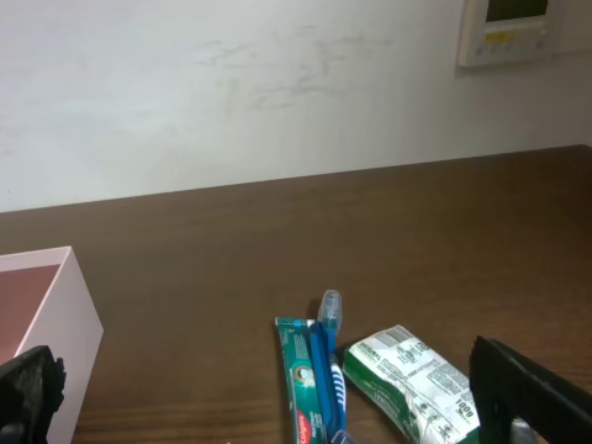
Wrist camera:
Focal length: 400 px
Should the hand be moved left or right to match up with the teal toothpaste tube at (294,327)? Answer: right
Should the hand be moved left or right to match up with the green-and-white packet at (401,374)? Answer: right
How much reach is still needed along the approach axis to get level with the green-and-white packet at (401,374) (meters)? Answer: 0.120
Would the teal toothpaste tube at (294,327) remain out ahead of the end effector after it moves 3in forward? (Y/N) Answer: Y
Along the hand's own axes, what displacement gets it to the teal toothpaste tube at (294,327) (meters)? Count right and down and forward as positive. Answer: (0.036, 0.145, 0.191)
